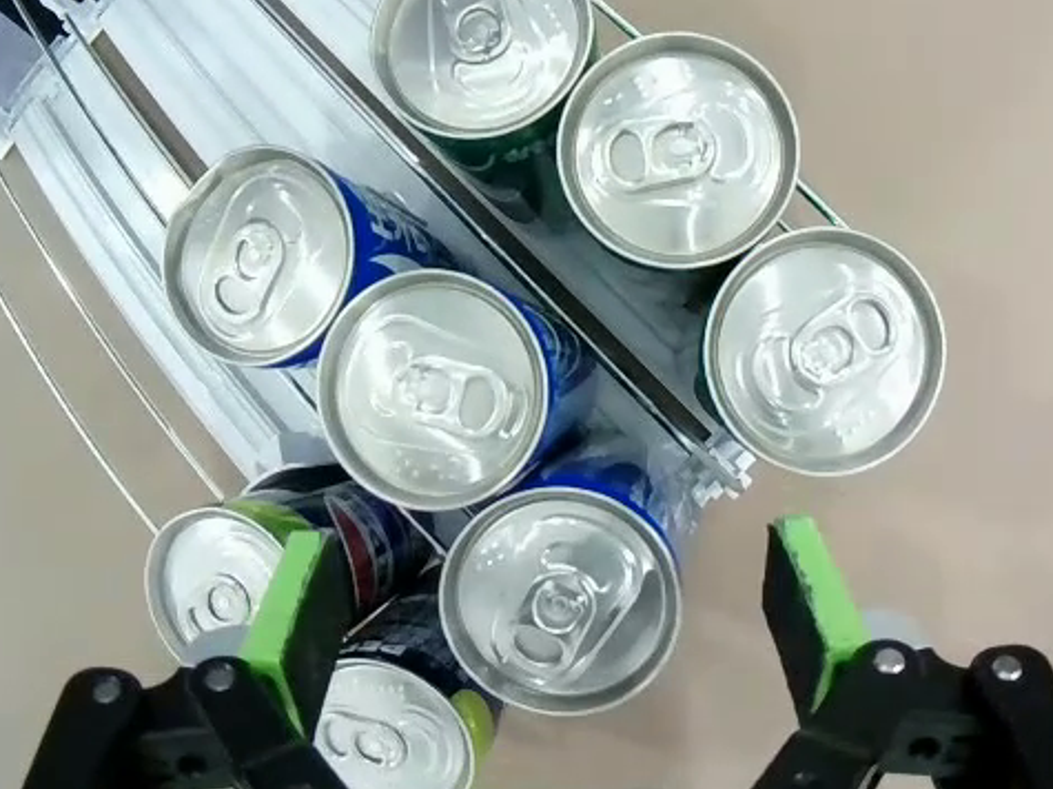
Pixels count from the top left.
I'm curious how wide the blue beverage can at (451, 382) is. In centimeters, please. 5.5 cm
